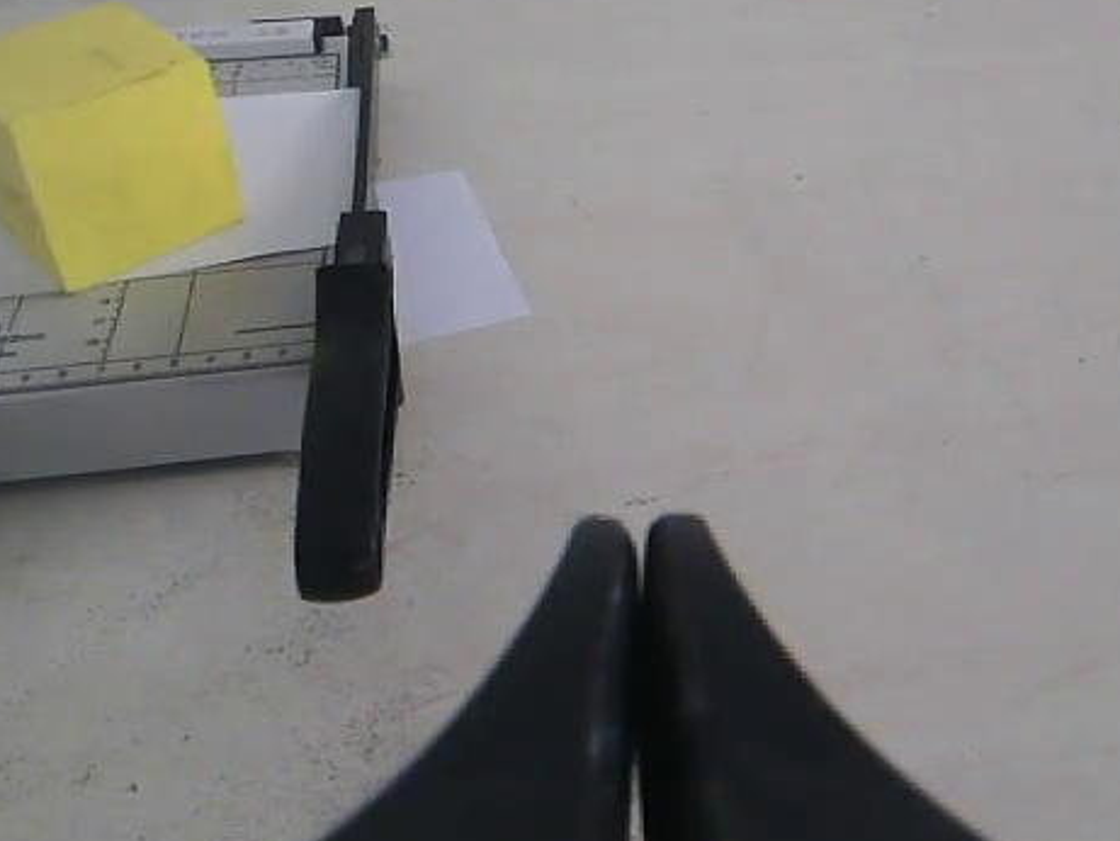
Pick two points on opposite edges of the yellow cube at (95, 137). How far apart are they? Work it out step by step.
Actual size ≈ 8.4 cm
Endpoints: (55, 21), (140, 264)
Size in pixels = √((140 - 55)² + (264 - 21)²) = 257 px
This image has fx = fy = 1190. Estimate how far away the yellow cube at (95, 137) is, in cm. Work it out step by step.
Distance from the camera = focal length × actual size / size in pixels = 1190 × 8.4 / 257 = 38.9 cm
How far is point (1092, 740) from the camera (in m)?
0.296
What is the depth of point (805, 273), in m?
0.450
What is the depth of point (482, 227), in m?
0.476
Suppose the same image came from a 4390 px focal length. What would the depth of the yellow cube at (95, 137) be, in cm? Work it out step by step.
Distance from the camera = focal length × actual size / size in pixels = 4390 × 8.4 / 257 = 143.5 cm
